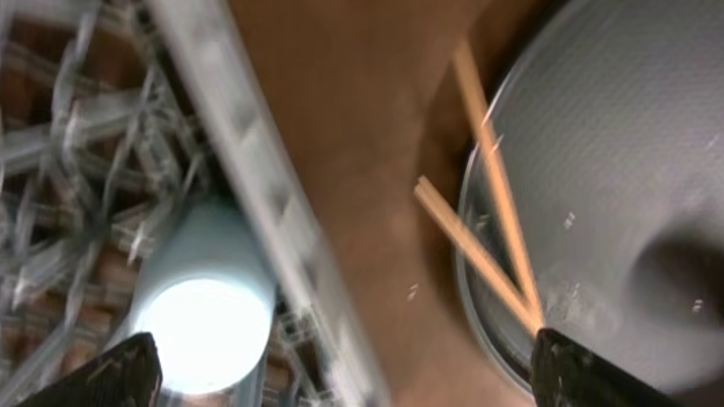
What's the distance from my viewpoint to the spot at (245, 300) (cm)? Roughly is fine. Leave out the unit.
18
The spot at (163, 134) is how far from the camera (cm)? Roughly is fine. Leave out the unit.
24
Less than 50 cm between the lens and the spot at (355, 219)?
Yes
